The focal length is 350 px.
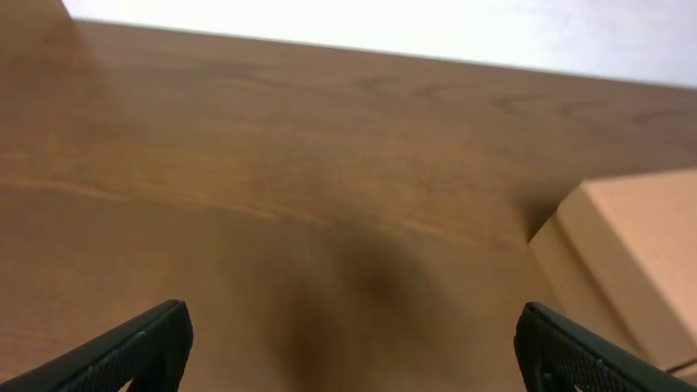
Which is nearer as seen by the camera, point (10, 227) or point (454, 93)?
point (10, 227)

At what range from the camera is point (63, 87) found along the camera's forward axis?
0.483m

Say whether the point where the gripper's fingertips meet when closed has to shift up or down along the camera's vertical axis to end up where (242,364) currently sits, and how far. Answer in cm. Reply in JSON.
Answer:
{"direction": "down", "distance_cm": 9.9}

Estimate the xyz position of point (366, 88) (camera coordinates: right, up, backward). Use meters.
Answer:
(0.022, 0.157, -0.515)

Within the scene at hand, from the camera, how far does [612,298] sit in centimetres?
25.8

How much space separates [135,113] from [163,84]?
0.220ft

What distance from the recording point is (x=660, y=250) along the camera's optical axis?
0.803 feet

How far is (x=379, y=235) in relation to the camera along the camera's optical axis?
1.183 ft

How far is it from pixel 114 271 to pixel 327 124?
28.3 cm

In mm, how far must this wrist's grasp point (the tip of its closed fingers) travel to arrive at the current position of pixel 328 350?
216

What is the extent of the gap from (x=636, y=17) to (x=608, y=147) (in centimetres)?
20.8

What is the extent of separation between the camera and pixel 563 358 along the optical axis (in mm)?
75

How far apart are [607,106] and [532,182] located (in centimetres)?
22.8

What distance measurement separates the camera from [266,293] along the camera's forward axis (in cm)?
31.7

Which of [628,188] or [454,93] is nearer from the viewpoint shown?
[628,188]

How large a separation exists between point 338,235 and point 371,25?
0.369 m

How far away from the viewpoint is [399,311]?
31.2 centimetres

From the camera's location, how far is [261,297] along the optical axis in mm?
314

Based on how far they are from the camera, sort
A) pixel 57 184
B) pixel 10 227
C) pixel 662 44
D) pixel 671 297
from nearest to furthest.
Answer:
pixel 671 297 < pixel 10 227 < pixel 57 184 < pixel 662 44

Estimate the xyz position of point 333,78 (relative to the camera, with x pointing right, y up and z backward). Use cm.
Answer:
(-2.6, 17.5, -52.6)

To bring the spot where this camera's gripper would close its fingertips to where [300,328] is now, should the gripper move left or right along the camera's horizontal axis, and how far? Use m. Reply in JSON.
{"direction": "left", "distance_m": 0.042}

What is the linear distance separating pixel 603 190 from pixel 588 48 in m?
0.384

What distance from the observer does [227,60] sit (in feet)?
1.781

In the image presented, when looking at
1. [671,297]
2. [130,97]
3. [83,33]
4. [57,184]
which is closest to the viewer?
[671,297]

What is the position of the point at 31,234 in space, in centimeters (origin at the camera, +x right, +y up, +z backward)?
(-31.1, -3.7, -34.0)

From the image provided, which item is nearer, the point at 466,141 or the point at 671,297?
the point at 671,297

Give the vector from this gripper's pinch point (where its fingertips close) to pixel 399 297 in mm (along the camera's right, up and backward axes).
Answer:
(44, -58, -225)
